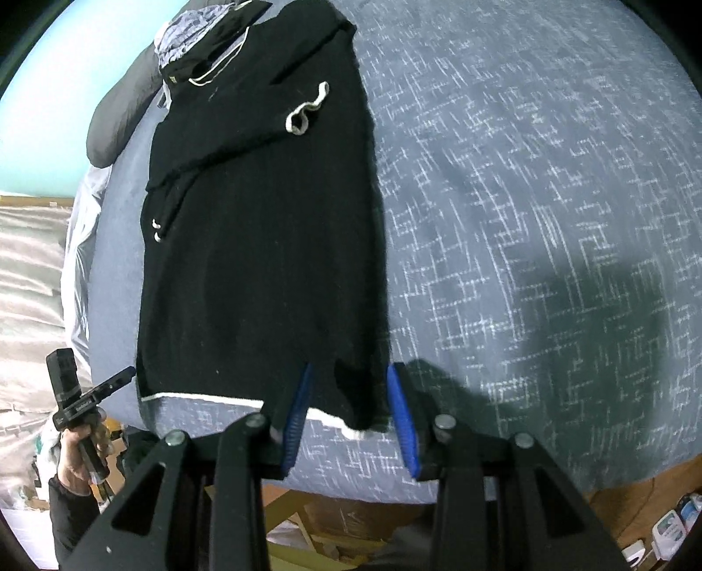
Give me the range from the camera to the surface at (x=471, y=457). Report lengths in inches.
Looks like 2.3in.
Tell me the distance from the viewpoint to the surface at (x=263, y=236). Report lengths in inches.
Roughly 7.7in.
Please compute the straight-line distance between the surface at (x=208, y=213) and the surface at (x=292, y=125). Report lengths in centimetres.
roughly 13.0cm
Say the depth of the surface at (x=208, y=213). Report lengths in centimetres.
Approximately 24.7cm.
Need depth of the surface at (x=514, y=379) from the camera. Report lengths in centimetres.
9.8cm from the camera.
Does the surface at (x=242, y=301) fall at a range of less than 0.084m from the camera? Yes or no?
no
